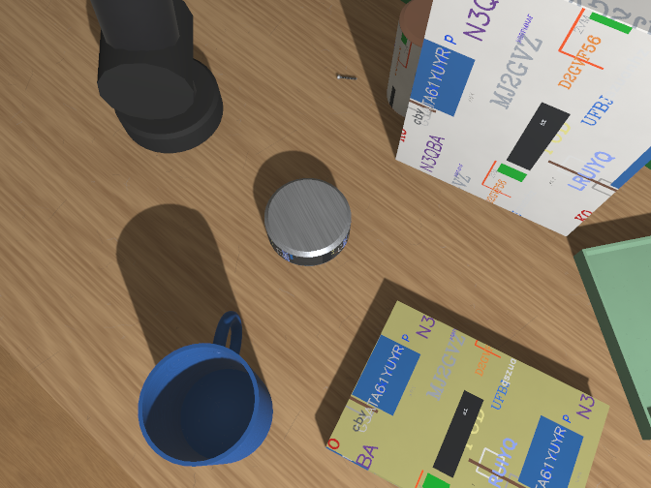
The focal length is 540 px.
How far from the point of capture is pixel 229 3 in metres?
0.671

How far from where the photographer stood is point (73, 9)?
2.185ft

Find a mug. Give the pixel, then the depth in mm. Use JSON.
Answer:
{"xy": [205, 402], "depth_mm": 497}

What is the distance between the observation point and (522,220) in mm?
566

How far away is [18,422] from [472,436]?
130.9 cm

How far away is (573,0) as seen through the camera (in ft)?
1.088

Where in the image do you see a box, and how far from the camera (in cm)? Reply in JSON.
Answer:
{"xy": [565, 94], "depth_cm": 39.6}

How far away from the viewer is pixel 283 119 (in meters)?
0.611

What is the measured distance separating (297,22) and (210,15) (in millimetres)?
105

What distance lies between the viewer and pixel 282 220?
0.528m

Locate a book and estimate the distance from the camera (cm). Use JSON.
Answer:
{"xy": [463, 414], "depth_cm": 47.5}

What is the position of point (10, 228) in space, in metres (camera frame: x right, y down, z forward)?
(-0.314, -0.016, 0.563)

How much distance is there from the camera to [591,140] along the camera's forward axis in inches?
16.67

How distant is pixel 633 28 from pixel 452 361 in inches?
11.91

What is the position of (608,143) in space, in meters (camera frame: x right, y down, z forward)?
(0.225, -0.079, 0.417)

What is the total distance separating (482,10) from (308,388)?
0.348 metres

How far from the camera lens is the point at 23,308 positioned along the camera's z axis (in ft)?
1.750
